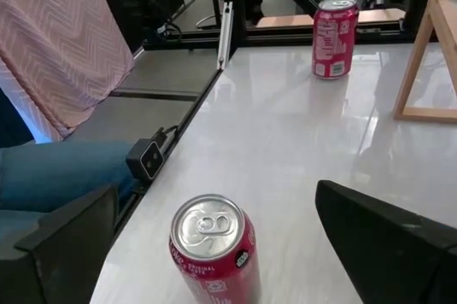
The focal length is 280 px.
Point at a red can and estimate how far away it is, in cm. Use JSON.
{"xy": [212, 248], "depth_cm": 18.8}
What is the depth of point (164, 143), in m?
0.464
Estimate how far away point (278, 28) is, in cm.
66.6
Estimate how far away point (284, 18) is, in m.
0.725
